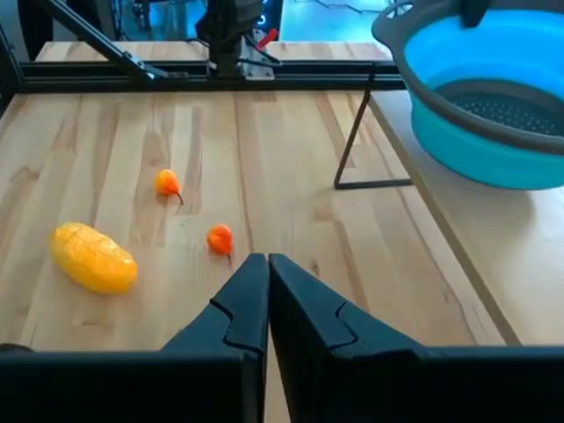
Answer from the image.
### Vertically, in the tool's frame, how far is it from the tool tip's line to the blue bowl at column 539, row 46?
Up by 2.9 in

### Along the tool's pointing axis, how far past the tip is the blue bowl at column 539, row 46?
~10.4 in

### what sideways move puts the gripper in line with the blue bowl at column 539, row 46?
Right by 9.9 in

